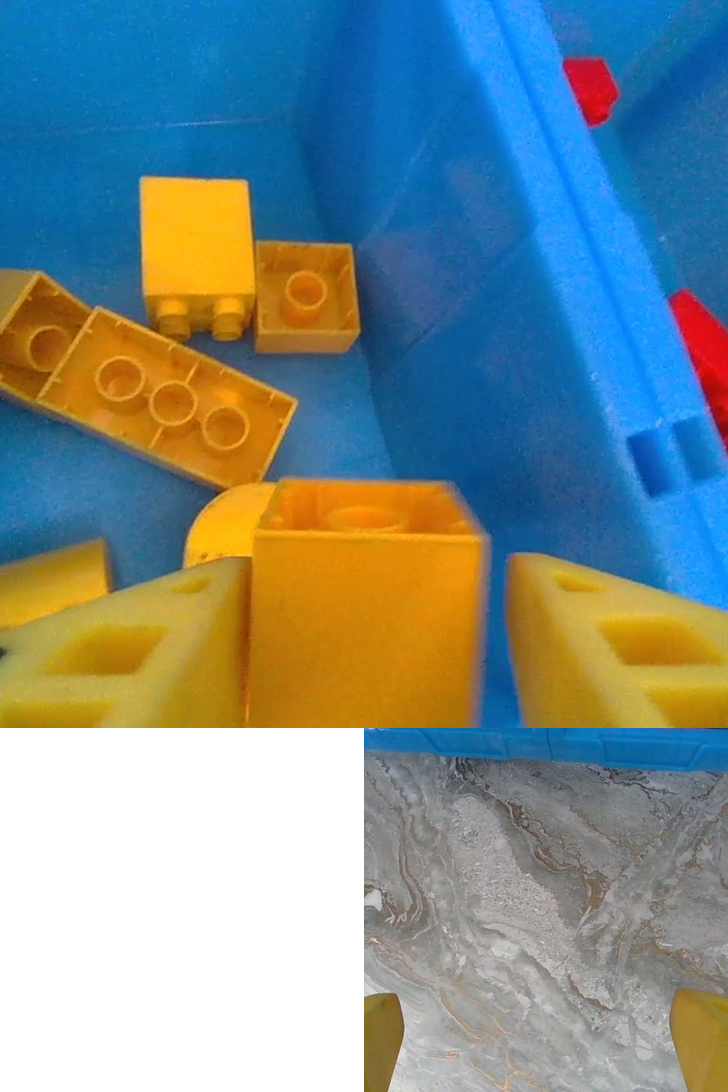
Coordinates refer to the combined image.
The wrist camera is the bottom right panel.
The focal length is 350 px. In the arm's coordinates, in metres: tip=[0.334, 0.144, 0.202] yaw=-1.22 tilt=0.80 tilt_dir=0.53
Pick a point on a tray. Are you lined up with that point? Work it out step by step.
Tray: at (515, 744)
Where the gripper would land, going straight down: (581, 1004)
Offset right in the picture ≈ -0.038 m
Offset up in the picture ≈ 0.200 m
Picture right, in the arm's axes = (cos(yaw), sin(yaw)) = (cos(-1.22), sin(-1.22)) = (0.344, -0.939)
Picture up, in the arm's axes = (-sin(yaw), cos(yaw)) = (0.939, 0.344)
Move = offset right × picture right + offset up × picture up = -0.038 × (0.344, -0.939) + 0.200 × (0.939, 0.344) = (0.175, 0.104) m
Goal = tip + move = (0.334, 0.144) + (0.175, 0.104) = (0.509, 0.248) m
Distance to move = √(0.175² + 0.104²) = 0.204 m
Lined up (within 0.02 m)? 0.204 ≥ 0.02, so no
